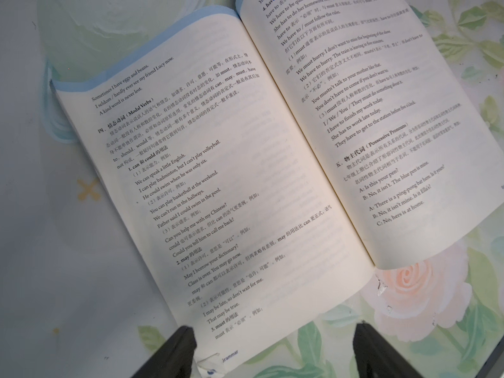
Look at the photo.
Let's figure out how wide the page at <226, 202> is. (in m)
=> approximately 0.171 m
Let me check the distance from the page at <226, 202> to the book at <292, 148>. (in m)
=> approximately 0.074 m
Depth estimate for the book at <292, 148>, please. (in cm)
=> approximately 19.5 cm
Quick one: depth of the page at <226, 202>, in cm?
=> approximately 19.0 cm
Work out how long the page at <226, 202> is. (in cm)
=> approximately 27.4 cm
